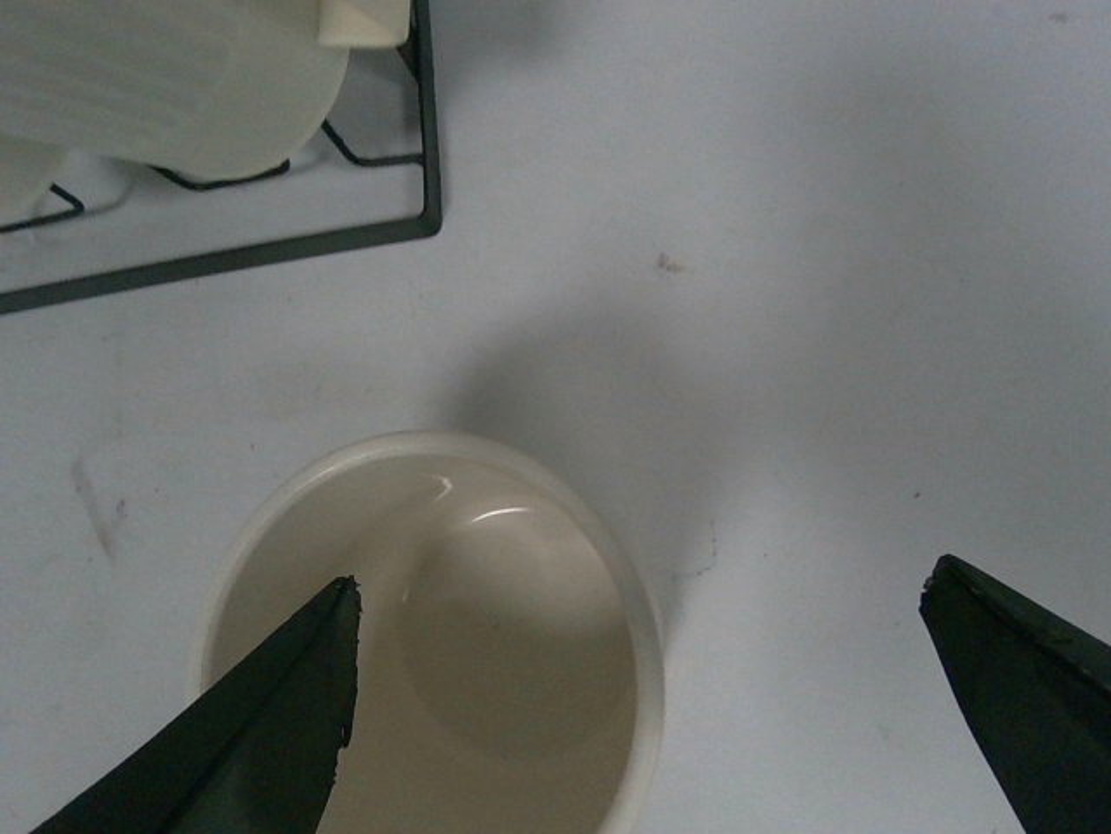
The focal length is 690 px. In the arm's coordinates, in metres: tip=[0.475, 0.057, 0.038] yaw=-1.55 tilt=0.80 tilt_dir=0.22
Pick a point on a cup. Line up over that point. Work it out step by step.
Cup: at (511, 704)
Where the gripper would land: (630, 587)
Offset right in the picture ≈ -0.044 m
Offset up in the picture ≈ -0.033 m
Picture right, in the arm's axes = (cos(yaw), sin(yaw)) = (cos(-1.55), sin(-1.55)) = (0.021, -1.000)
Picture up, in the arm's axes = (-sin(yaw), cos(yaw)) = (1.000, 0.021)
Move = offset right × picture right + offset up × picture up = -0.044 × (0.021, -1.000) + (-0.033) × (1.000, 0.021) = (-0.034, 0.043) m
Target = tip + move = (0.475, 0.057) + (-0.034, 0.043) = (0.441, 0.100) m
Distance to move = √((-0.034)² + 0.043²) = 0.055 m
Lined up already (within 0.02 m)? 0.055 ≥ 0.02, so no
